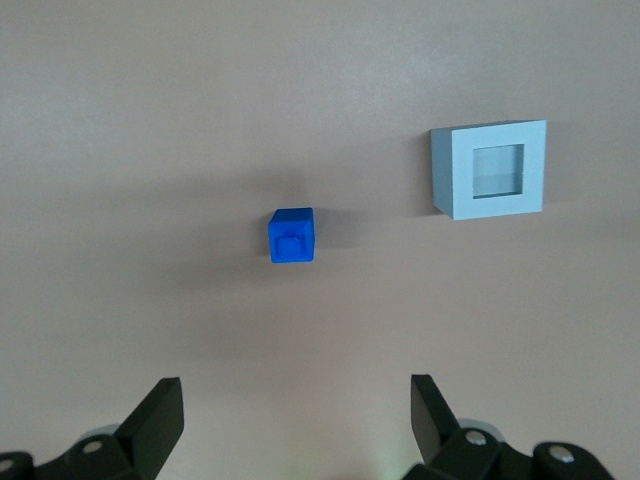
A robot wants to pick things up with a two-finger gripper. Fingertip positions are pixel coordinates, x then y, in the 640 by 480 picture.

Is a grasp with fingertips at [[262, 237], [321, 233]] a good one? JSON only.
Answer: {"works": true}

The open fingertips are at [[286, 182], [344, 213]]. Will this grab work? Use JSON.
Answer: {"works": false, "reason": "misses"}

